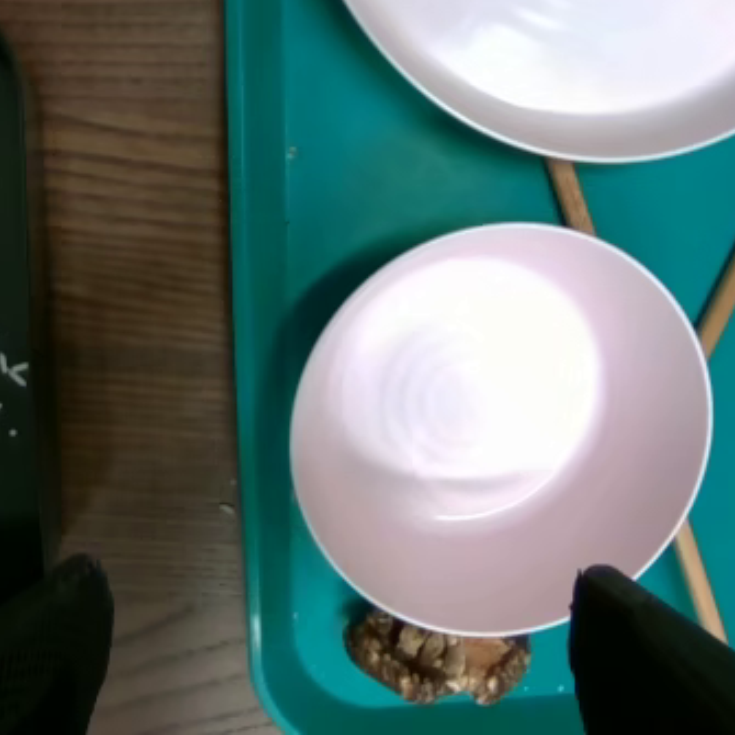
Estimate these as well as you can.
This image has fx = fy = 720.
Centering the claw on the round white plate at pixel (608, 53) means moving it 3.3 in to the right and 2.2 in up.
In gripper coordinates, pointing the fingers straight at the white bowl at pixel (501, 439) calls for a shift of 2.0 in to the right and 2.3 in down.
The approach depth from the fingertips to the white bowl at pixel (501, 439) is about 4.9 in.
